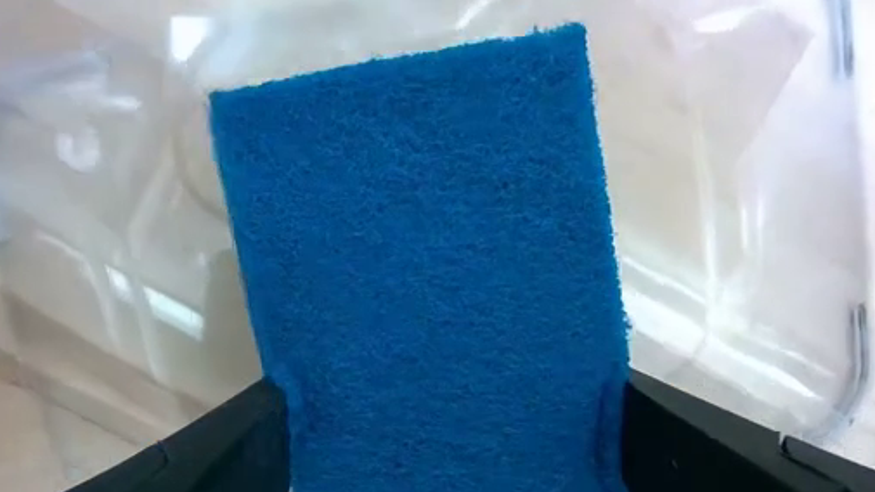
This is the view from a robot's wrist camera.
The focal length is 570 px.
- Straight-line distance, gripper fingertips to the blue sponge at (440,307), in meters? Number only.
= 0.025
